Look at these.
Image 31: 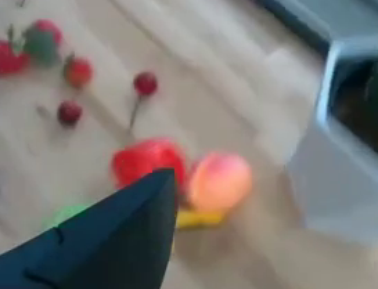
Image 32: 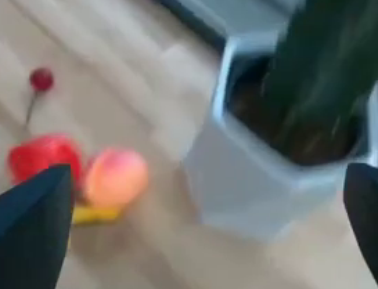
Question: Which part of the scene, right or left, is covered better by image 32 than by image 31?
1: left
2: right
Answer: 2

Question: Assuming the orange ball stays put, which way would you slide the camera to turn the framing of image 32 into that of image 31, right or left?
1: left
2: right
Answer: 1

